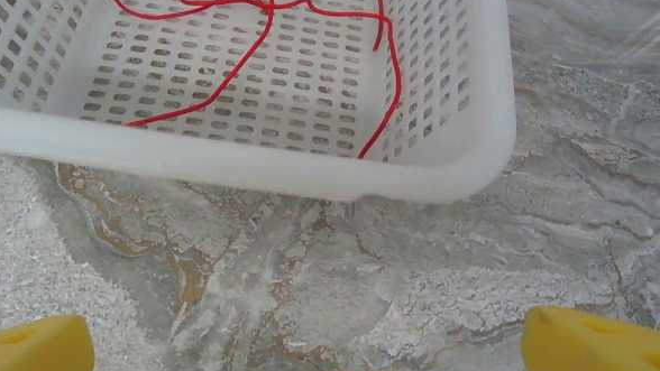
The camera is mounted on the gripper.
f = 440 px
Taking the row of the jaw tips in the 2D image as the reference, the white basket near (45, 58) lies above it.
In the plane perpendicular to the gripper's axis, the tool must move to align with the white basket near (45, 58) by 140 mm to the left and 24 mm up.
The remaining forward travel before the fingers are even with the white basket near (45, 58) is 169 mm.
